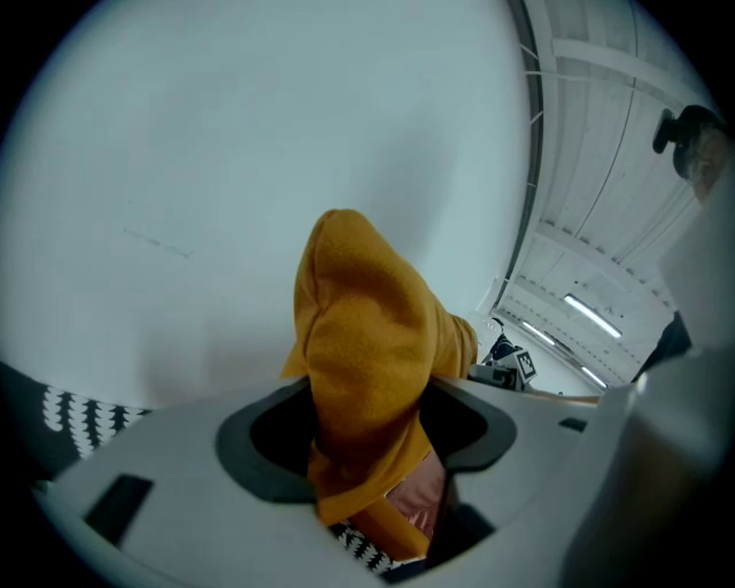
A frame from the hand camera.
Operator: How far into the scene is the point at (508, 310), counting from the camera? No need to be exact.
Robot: 470 cm
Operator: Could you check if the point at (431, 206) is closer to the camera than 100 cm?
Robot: yes
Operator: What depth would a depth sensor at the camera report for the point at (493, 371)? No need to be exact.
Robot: 25 cm
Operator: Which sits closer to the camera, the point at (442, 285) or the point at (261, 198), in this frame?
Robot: the point at (261, 198)
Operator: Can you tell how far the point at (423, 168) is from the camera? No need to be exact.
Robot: 33 cm
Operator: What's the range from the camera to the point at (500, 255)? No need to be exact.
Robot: 148 cm
